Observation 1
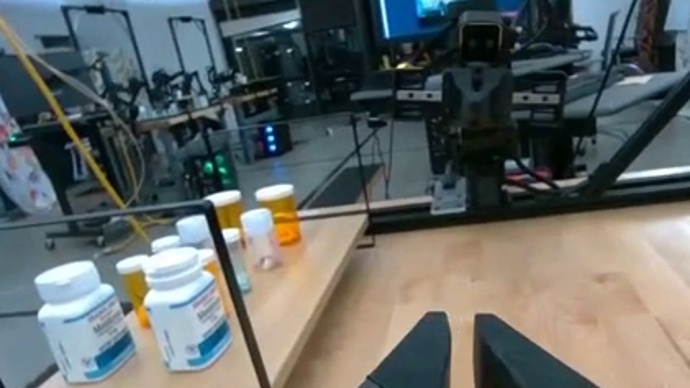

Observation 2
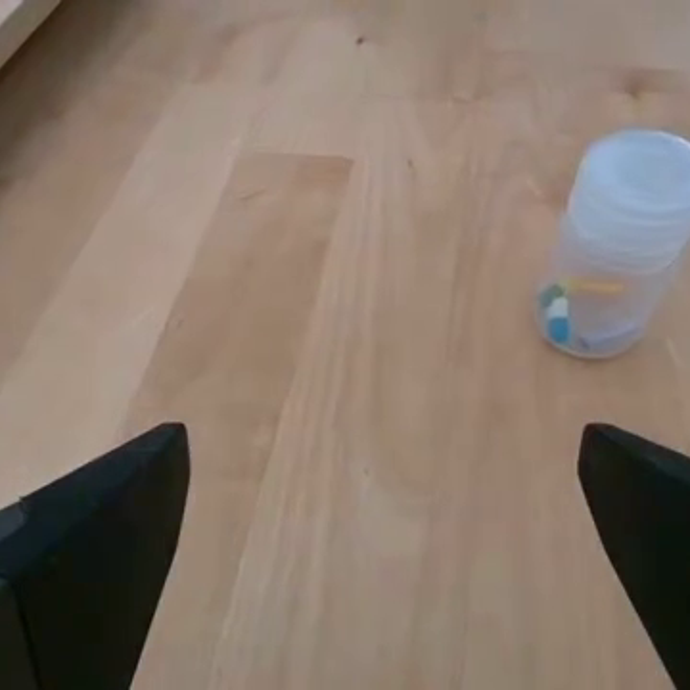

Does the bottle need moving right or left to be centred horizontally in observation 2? left
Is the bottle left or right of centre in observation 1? left
